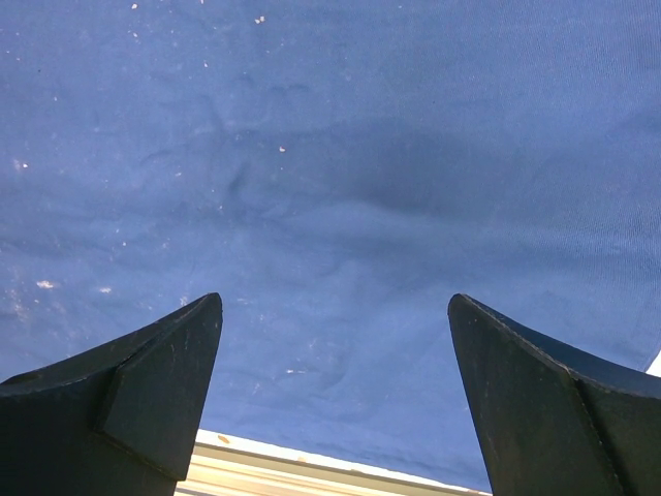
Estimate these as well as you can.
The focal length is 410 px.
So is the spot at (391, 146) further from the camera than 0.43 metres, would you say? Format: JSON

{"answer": false}

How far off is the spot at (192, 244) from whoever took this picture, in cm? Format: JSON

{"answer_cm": 24.0}

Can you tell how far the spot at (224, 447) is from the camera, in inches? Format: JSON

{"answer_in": 14.3}

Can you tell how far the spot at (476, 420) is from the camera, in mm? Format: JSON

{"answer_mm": 120}

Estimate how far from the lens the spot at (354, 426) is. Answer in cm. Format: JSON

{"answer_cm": 30.1}

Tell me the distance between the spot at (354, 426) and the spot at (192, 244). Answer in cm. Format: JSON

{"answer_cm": 17.7}

